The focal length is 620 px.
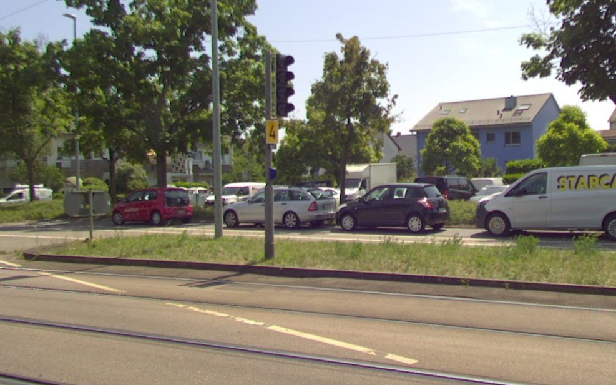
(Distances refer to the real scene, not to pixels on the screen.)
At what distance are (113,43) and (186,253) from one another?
57.9 ft

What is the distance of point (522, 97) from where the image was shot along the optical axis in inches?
2429

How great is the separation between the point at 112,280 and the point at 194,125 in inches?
771

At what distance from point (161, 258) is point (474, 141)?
39.1m

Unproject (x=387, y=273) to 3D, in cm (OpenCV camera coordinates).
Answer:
(123, 119, 939)

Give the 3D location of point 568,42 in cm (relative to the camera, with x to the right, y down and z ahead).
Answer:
(714, -398, 1630)

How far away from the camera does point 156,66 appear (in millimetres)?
27921

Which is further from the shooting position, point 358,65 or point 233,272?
point 358,65

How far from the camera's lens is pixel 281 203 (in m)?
21.8

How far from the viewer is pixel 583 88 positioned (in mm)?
18371

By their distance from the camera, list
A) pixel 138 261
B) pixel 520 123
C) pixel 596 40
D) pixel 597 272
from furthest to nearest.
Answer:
pixel 520 123 → pixel 596 40 → pixel 138 261 → pixel 597 272

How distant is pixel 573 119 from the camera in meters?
41.5

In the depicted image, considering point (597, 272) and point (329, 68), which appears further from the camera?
point (329, 68)

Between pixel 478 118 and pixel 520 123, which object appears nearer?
pixel 520 123

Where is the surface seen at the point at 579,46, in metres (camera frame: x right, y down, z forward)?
(7.64, -4.00, 16.73)

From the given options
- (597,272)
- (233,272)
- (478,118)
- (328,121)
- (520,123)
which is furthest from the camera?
(478,118)

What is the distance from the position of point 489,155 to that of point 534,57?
4078 cm

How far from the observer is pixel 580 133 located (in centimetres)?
4011

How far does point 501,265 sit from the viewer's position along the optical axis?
9.19 metres

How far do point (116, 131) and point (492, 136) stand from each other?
128 ft

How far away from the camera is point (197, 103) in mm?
30019

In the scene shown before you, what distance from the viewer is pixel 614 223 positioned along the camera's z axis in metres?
15.0

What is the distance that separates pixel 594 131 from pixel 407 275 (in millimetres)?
36657
